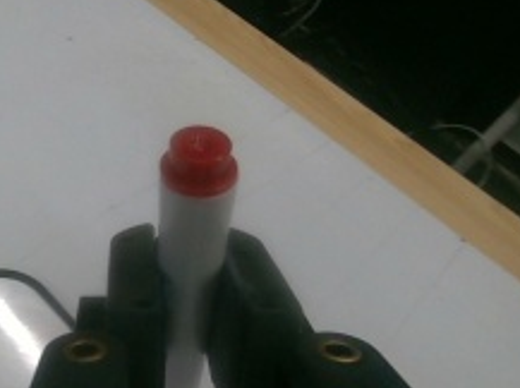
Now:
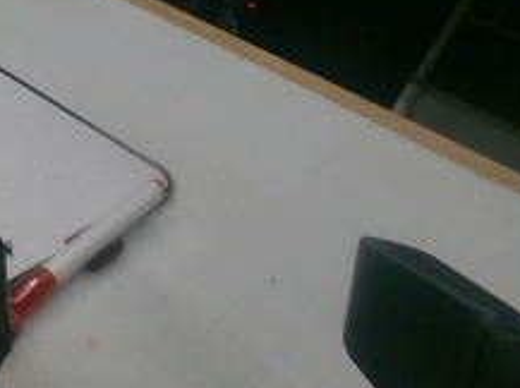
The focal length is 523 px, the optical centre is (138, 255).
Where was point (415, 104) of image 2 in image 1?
out of view
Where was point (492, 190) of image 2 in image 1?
out of view
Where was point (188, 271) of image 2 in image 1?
out of view
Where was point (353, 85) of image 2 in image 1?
[452, 80]
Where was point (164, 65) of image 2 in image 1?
[365, 289]
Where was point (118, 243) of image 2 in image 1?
out of view
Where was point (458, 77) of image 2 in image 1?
out of view
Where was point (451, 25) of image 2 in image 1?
out of view
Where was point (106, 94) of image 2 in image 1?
out of view
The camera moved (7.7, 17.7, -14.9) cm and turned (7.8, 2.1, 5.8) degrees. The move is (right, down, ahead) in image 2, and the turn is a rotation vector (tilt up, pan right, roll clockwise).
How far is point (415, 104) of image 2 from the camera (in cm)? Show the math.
Same point in image 1: out of view, so can't triangulate
Depth: about 148.1 cm
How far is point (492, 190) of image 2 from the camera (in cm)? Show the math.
Same point in image 1: out of view, so can't triangulate
Depth: about 34.2 cm
